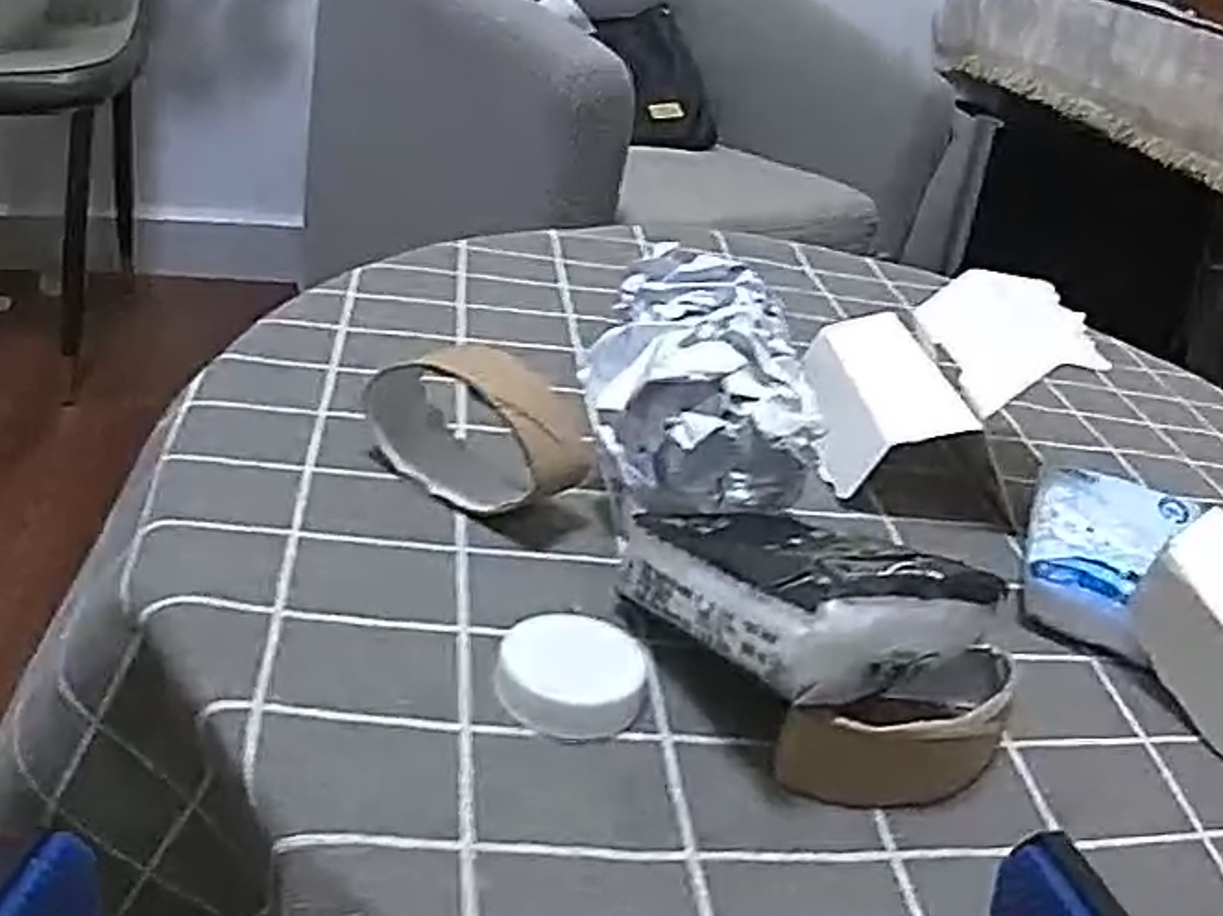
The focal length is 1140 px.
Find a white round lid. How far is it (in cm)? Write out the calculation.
Location: (571, 680)
Edges: (498, 671), (647, 685)
Span in the image = √((647 − 498)² + (685 − 671)²) = 150 px
Physical span ≈ 3.0 cm
Depth = focal length × physical span ÷ span in the image = 1140 × 3.0 ÷ 150 = 22.8 cm
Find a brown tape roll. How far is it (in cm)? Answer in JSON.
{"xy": [459, 471], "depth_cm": 30.8}
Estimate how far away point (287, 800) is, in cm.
19.7
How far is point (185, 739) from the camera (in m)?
0.251
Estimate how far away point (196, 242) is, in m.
1.751
